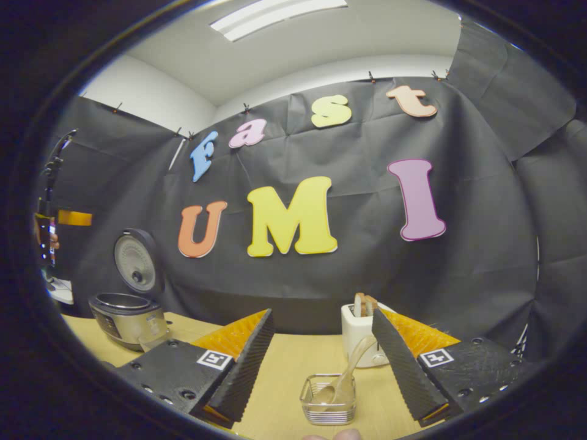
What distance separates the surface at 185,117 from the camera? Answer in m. 1.841 metres.
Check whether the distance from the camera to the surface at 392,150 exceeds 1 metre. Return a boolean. False
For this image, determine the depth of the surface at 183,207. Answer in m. 1.029 metres.
